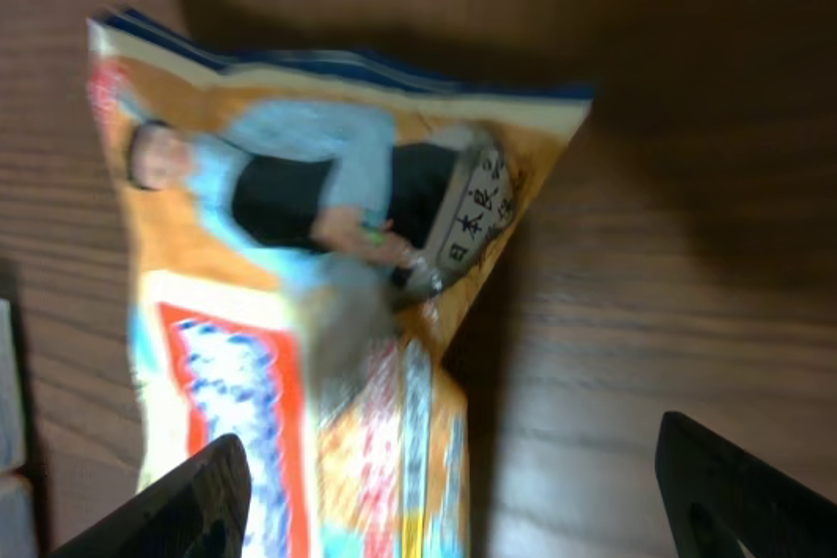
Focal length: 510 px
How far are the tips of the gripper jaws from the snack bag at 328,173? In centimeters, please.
6

